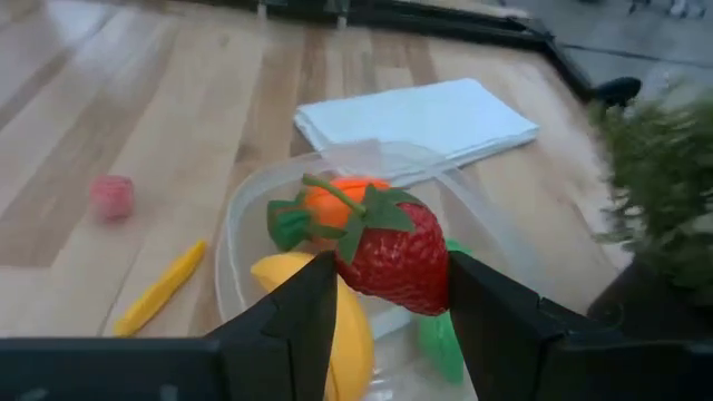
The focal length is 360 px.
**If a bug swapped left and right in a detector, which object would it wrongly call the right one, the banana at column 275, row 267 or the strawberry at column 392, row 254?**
The banana

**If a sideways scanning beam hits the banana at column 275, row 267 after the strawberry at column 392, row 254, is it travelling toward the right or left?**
Left

